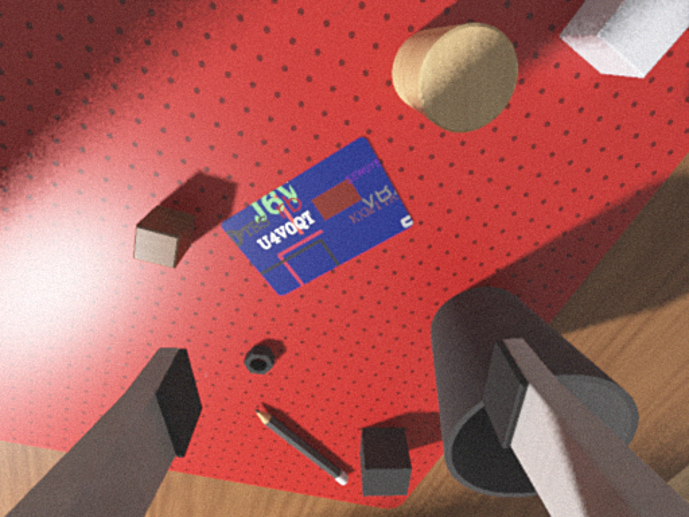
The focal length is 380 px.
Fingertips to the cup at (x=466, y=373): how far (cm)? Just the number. 8.3
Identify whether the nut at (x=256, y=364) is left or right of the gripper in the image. left
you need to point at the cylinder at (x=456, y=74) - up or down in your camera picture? up
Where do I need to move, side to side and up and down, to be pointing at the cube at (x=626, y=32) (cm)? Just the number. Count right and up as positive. (+10.4, +8.9)
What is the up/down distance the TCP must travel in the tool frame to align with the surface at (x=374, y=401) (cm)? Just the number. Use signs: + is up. -13.2
